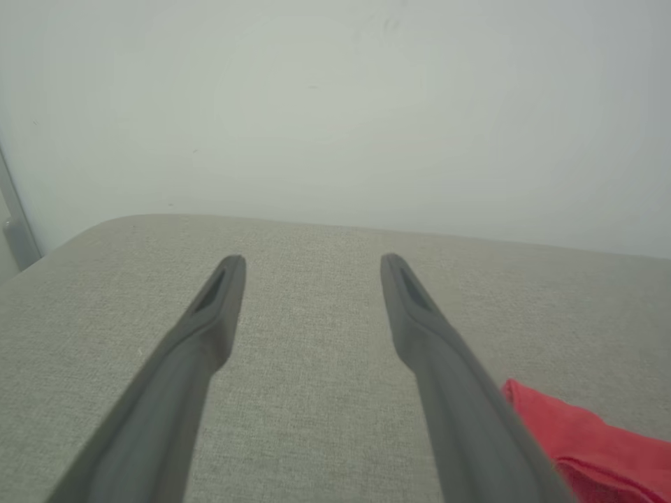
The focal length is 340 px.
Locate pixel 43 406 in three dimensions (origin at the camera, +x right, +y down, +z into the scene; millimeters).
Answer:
(-189, 101, 213)

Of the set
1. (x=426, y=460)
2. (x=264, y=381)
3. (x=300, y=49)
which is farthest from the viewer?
(x=300, y=49)

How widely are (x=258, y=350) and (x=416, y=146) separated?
447mm

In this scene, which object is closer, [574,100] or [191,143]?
[574,100]

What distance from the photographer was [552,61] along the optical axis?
0.497m

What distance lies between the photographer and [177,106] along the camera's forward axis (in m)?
0.574

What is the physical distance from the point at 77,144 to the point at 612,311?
2.826ft

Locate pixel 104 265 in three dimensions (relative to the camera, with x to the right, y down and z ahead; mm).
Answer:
(-248, 14, 358)

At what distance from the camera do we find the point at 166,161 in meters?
0.629

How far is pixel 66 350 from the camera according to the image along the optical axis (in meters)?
0.252

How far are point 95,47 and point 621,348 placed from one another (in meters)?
0.808

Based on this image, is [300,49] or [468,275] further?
[300,49]

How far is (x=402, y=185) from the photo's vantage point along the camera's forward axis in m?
0.610

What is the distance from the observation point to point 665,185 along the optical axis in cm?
57.6

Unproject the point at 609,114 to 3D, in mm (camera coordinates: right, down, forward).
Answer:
(430, -215, 528)

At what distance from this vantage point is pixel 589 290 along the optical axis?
367 mm

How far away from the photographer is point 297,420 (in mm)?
217

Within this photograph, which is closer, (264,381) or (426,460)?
(426,460)

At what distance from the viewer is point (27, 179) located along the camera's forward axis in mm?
676

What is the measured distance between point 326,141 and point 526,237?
1.344 ft

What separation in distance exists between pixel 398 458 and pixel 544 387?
126 millimetres

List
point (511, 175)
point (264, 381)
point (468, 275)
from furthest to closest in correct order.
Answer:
1. point (511, 175)
2. point (468, 275)
3. point (264, 381)

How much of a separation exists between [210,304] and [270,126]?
0.550 metres
